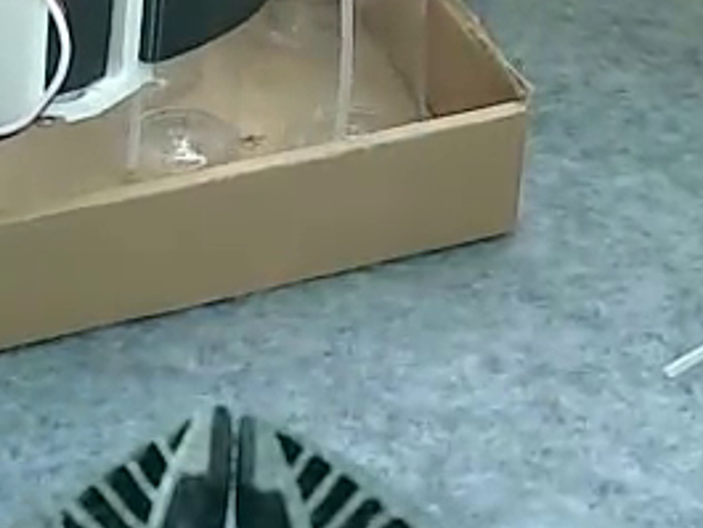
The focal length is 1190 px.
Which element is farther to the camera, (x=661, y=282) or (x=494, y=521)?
(x=661, y=282)

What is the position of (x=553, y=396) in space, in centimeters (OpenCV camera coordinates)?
(4.7, 3.1, 28.0)

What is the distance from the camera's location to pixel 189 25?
0.927ft

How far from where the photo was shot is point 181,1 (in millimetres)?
276

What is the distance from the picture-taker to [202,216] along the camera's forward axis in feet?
0.938

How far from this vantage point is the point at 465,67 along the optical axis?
335mm

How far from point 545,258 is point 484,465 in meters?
0.072

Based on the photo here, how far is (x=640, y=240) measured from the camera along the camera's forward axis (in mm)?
321

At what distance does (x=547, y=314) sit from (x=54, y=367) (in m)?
0.123

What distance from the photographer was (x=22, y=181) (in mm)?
349

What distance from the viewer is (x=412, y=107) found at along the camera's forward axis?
0.357 meters

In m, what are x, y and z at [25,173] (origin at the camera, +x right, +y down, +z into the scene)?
(-0.097, -0.027, 0.352)

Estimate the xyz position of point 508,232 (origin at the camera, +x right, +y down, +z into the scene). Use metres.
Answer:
(0.042, -0.009, 0.324)

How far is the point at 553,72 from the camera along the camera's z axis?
387 millimetres

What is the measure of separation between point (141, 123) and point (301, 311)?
9.3cm

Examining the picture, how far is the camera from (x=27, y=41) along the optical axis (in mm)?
238

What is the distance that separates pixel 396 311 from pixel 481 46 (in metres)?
0.078

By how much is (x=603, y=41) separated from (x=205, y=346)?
0.185 m
